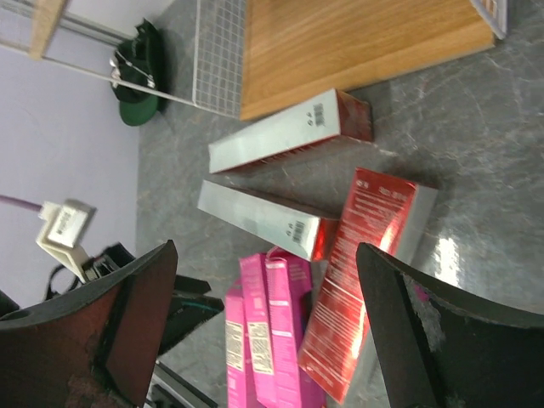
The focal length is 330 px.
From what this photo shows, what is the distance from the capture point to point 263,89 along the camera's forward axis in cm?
40.9

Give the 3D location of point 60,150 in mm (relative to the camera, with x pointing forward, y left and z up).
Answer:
(714, 455, 119)

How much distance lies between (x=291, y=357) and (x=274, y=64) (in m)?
0.327

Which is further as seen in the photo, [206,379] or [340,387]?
[206,379]

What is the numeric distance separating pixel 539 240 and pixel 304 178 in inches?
8.48

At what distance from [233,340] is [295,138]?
0.254 metres

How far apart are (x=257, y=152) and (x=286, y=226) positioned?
89mm

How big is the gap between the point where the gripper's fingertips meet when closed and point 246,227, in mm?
200

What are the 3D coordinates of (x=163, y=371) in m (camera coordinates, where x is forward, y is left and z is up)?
(0.610, 0.198, -0.307)

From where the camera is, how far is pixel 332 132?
0.276 m

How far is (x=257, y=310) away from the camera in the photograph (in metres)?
0.370

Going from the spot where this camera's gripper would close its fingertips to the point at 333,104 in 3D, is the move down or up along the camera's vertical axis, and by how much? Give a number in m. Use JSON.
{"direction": "up", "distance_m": 0.104}

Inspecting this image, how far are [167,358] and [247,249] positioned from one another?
309 mm

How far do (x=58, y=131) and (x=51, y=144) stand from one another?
3.2cm

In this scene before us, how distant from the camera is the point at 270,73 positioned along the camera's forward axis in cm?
40.2

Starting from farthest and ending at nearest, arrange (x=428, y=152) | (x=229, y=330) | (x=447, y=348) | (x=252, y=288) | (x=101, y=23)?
(x=101, y=23)
(x=229, y=330)
(x=252, y=288)
(x=428, y=152)
(x=447, y=348)

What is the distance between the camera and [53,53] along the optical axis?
0.710 metres

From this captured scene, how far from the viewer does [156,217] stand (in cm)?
66.0

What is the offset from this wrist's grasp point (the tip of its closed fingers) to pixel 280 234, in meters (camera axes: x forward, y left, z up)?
(0.161, -0.012, -0.007)

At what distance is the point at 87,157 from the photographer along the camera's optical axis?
74.9cm

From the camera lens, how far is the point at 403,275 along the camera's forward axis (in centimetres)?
10.1

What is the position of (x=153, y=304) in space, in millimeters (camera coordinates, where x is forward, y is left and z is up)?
(119, 42, -36)

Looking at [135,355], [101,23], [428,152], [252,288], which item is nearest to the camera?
[135,355]

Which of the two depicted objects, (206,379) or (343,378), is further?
(206,379)

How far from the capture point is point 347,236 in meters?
0.279

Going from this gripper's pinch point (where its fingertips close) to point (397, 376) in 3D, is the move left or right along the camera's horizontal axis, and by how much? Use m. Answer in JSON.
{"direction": "right", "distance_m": 0.042}

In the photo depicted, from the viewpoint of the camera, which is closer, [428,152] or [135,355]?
[135,355]
